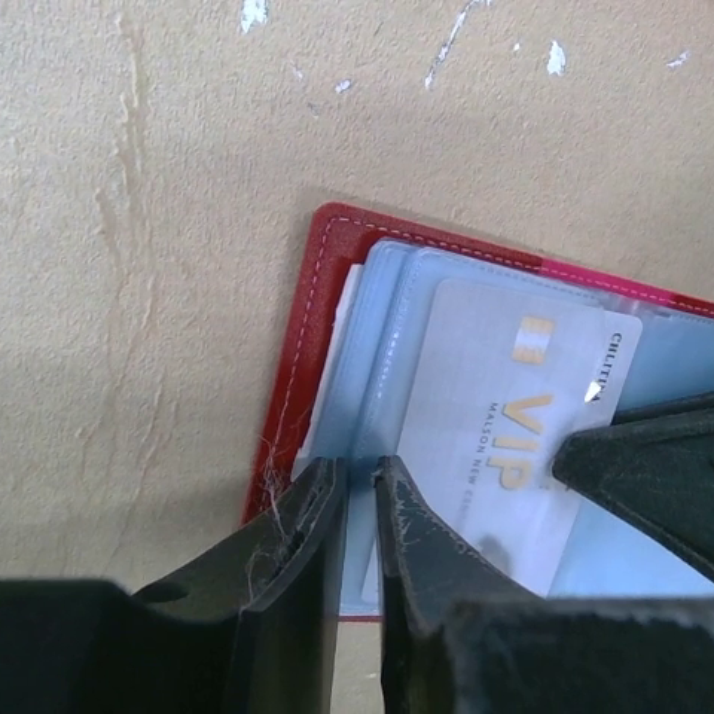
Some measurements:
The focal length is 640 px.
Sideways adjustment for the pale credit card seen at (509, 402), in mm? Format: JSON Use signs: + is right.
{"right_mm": 37}
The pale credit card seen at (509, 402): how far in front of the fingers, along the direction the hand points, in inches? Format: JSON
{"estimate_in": 0.7}
